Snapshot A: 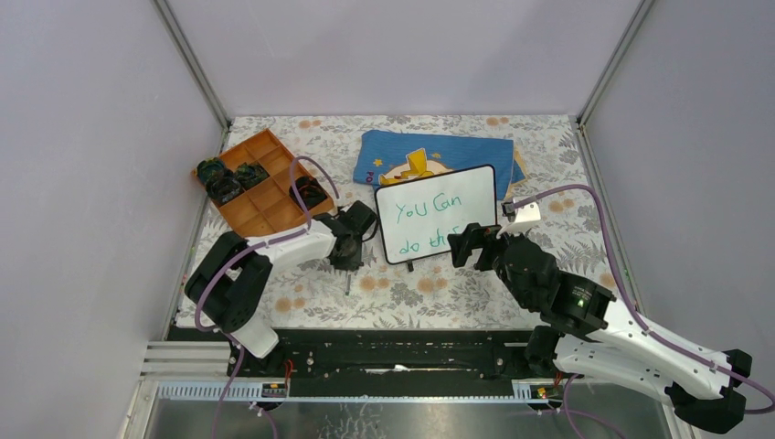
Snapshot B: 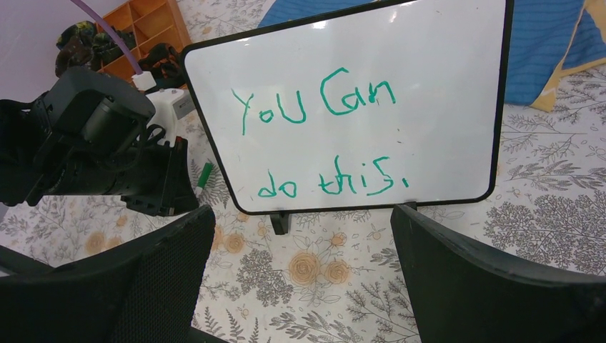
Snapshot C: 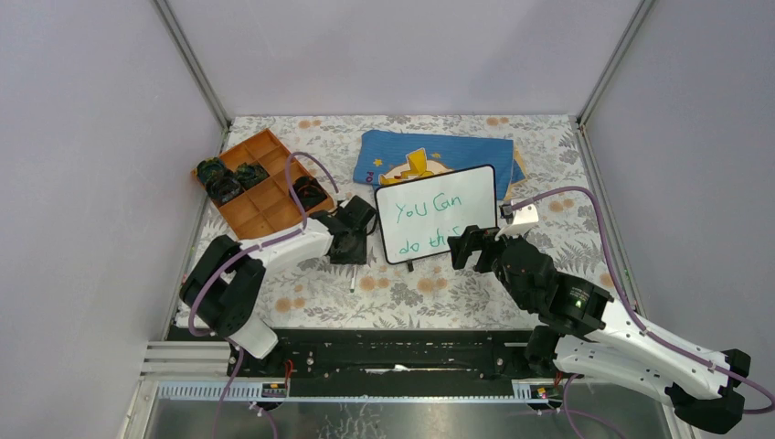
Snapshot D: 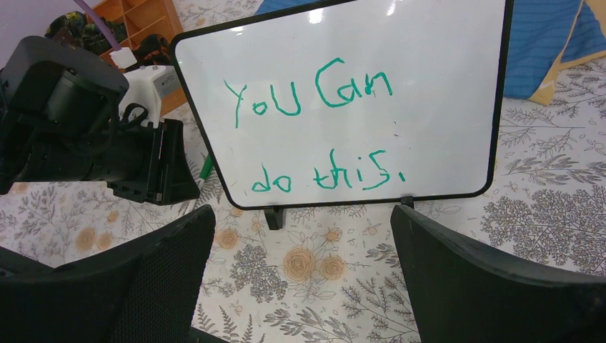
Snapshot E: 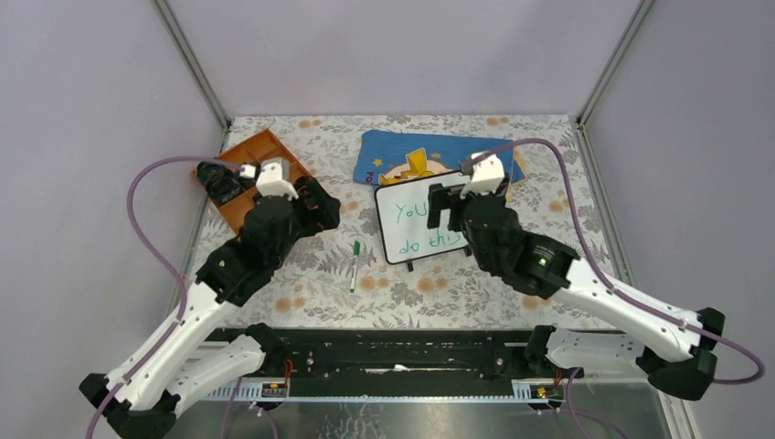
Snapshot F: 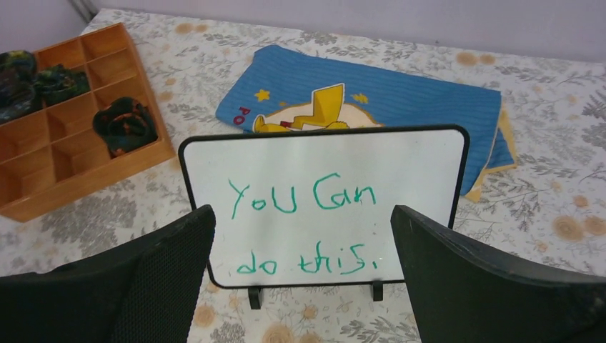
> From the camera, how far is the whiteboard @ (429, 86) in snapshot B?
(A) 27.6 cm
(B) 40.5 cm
A
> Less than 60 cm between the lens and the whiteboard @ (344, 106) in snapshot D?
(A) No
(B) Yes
B
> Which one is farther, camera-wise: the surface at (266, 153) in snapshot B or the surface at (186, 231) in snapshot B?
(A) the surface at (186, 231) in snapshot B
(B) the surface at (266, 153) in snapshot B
B
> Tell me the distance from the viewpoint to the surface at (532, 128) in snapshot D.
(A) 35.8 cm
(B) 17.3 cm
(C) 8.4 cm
A
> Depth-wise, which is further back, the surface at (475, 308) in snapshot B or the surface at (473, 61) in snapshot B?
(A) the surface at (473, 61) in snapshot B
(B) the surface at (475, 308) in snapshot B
A
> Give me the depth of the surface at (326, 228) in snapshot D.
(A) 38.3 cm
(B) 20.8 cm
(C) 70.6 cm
A
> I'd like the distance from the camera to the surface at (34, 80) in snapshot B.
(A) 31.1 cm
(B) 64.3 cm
B
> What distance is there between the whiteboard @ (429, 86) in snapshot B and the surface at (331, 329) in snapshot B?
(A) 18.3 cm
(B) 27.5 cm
B
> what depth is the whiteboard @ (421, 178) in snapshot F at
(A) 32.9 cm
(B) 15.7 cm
A
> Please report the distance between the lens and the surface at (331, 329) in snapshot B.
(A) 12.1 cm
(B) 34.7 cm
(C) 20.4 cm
B
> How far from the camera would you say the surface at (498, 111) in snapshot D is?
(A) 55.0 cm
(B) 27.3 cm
B
